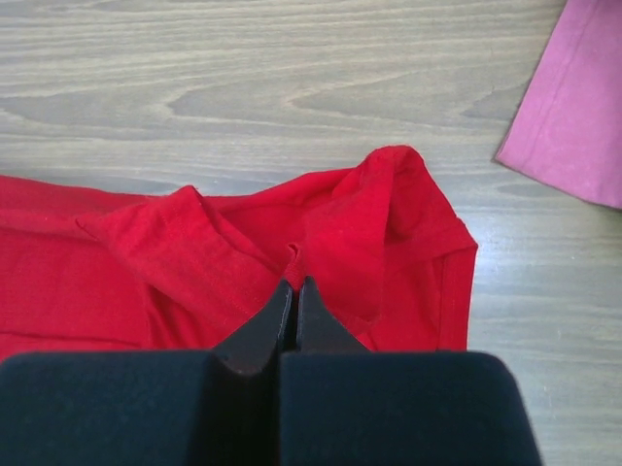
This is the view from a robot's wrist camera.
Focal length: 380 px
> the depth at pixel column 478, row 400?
roughly 1.2 inches
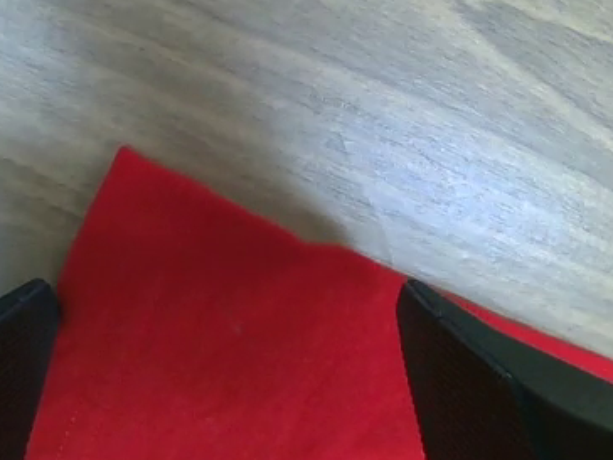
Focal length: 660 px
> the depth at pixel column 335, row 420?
roughly 7.1 inches
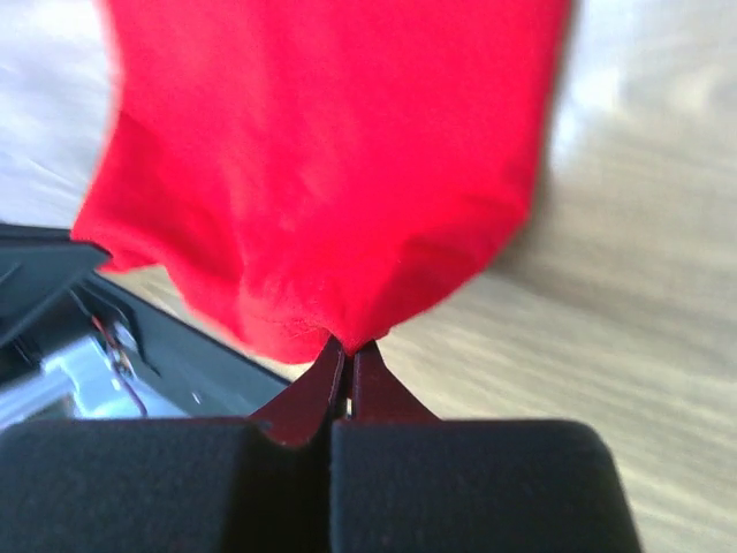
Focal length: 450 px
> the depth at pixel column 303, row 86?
roughly 6.9 inches
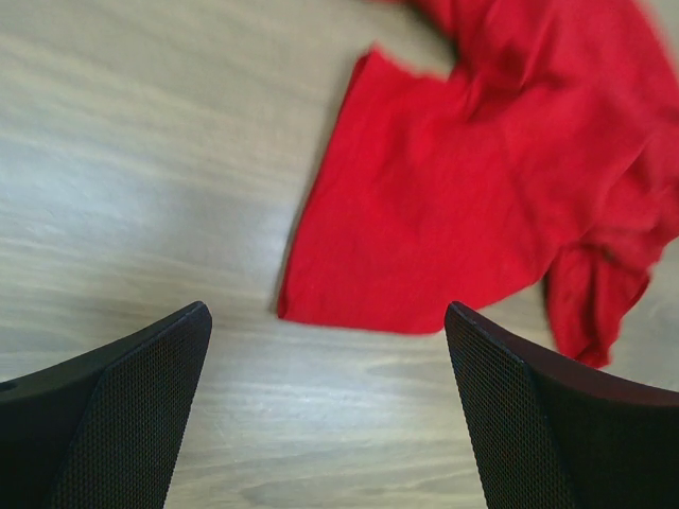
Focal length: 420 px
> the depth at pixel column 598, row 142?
roughly 10.5 inches
